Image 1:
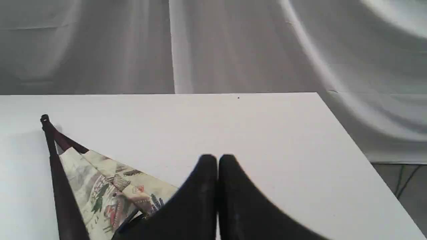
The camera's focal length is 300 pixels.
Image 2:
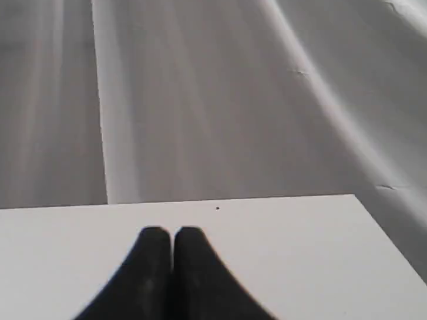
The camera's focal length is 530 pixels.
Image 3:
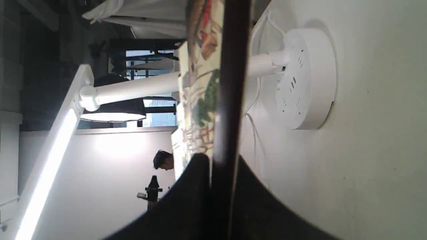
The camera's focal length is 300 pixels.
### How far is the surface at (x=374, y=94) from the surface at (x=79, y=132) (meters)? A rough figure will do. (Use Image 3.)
Best guess: 3.3 m.

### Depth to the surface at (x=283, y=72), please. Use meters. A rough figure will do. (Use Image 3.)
Close to 0.5 m.

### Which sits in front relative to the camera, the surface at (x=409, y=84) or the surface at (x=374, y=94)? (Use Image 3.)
Should be the surface at (x=409, y=84).

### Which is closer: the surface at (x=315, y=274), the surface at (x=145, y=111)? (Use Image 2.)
It's the surface at (x=315, y=274).

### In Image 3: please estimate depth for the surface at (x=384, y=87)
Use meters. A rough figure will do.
I'd say 0.3 m.

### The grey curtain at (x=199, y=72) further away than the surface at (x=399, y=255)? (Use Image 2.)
Yes

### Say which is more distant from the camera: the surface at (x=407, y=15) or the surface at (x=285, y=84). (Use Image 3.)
The surface at (x=285, y=84) is further away.

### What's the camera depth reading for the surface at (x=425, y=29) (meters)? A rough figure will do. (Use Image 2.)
Its depth is about 1.4 m.

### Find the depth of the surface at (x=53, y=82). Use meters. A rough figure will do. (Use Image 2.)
It's 1.4 m away.

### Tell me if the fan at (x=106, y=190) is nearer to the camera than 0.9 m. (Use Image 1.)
Yes

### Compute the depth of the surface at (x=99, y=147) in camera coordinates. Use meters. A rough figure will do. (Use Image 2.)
1.4 m from the camera.

